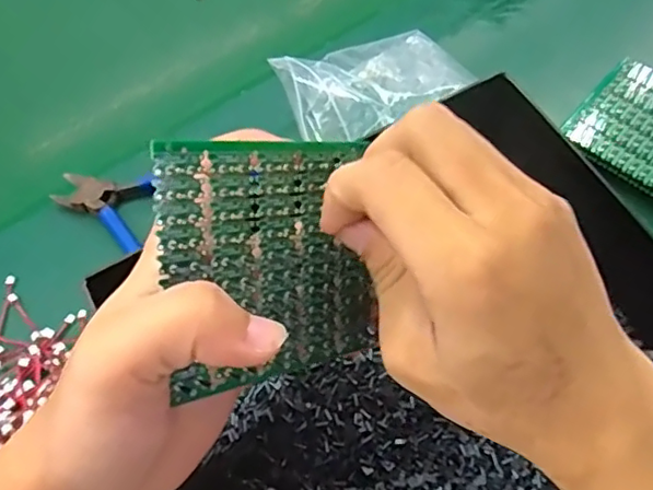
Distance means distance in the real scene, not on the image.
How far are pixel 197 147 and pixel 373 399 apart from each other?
6.20 inches

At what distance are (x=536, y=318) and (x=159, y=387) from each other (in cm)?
11.0

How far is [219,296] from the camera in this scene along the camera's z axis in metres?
0.181

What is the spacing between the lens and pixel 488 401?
0.618 feet

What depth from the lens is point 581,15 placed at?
1.738ft

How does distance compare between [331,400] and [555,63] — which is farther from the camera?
[555,63]

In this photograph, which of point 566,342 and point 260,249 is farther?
point 260,249

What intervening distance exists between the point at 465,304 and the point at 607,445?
2.68 inches

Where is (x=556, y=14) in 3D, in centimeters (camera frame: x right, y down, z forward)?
(19.8, -19.9, 52.8)

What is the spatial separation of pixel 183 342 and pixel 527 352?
98mm

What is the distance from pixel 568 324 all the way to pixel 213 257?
11.2cm

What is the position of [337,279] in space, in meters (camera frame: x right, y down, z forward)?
(0.004, 0.013, 0.239)

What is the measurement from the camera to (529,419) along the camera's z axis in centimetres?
19.0

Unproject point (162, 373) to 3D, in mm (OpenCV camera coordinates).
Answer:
(-47, 37, 183)

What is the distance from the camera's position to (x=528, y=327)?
175 millimetres

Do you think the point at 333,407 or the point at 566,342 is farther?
the point at 333,407

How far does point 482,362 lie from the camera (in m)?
0.179

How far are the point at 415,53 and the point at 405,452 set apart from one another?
0.291 metres

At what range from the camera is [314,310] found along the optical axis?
0.769 feet

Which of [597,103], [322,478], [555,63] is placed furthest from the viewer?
[555,63]

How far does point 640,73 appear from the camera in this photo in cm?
42.0

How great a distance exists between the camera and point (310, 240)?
22.8 cm

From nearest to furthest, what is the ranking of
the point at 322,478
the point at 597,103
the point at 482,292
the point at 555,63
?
the point at 482,292
the point at 322,478
the point at 597,103
the point at 555,63
